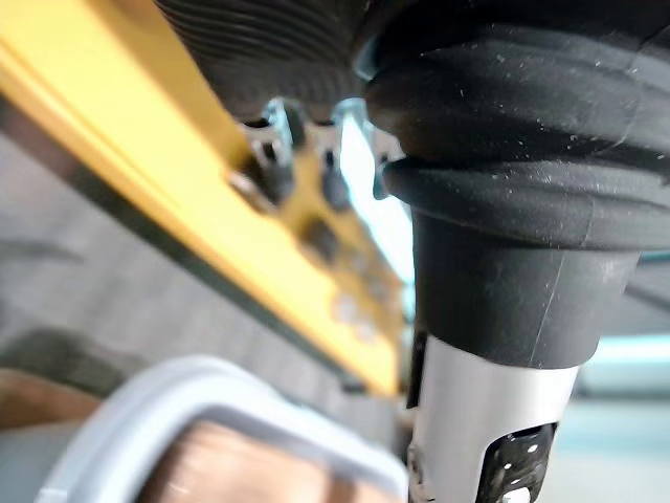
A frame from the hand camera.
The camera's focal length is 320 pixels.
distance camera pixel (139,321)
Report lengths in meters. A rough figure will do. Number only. 0.59
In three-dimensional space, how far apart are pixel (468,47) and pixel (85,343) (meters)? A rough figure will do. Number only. 0.66
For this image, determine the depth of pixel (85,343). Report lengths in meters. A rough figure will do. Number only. 0.52
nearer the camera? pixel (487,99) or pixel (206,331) pixel (487,99)
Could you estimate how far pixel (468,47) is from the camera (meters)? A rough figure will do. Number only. 0.06
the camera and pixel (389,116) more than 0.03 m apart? Yes
